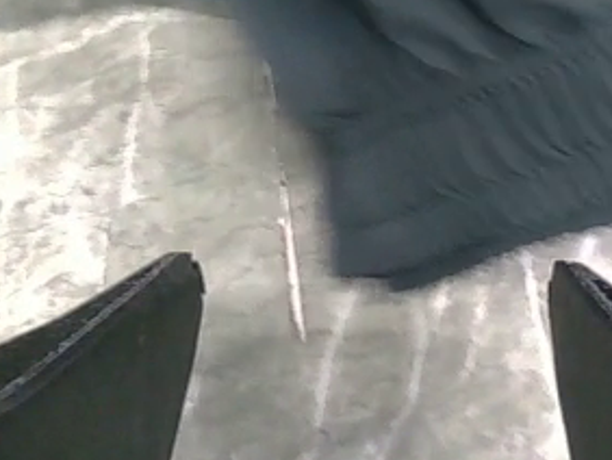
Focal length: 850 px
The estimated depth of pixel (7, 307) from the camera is 8.6 in.
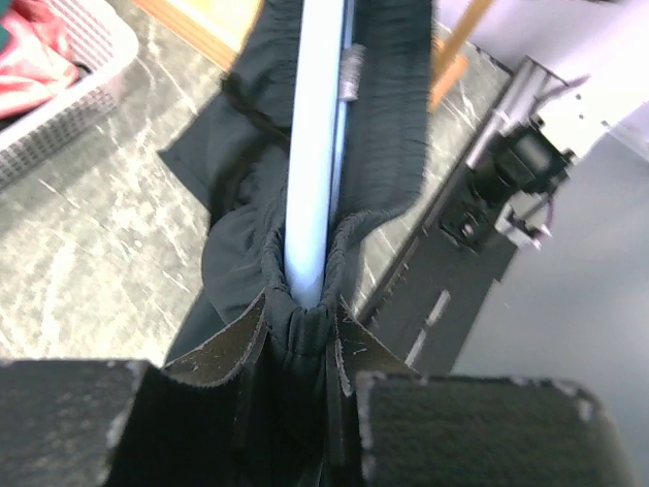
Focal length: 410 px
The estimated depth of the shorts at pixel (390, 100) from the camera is 5.8 in.
